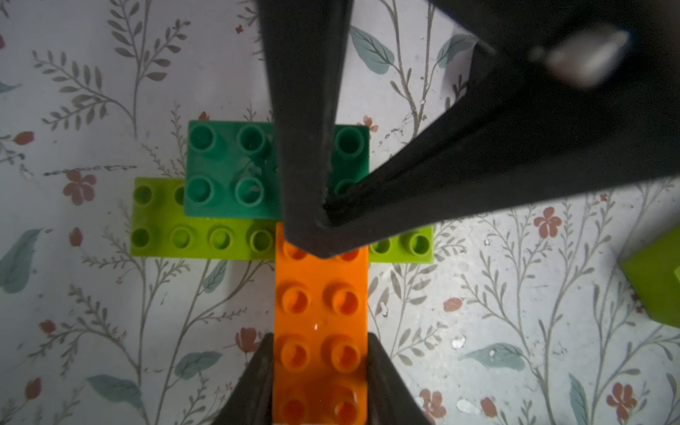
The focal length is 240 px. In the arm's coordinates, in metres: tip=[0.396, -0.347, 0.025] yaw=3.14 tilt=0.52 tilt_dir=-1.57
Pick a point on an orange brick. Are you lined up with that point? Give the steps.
Orange brick: pixel (319, 312)
Where the gripper would land: (323, 344)
Error right in the image ≈ -0.001 m
Error up in the image ≈ 0.018 m
Image right, in the arm's axes = (cos(yaw), sin(yaw)) = (cos(3.14), sin(3.14)) = (-1.000, 0.002)
Image up, in the arm's axes = (-sin(yaw), cos(yaw)) = (-0.002, -1.000)
Move = error right × image right + error up × image up = -0.001 × (-1.000, 0.002) + 0.018 × (-0.002, -1.000) = (0.001, -0.018) m
New position = tip + move = (0.396, -0.347) + (0.001, -0.018) = (0.397, -0.365) m
Length of the move = √(0.001² + (-0.018)²) = 0.018 m
Lined up (within 0.02 m)? 0.018 < 0.02, so yes
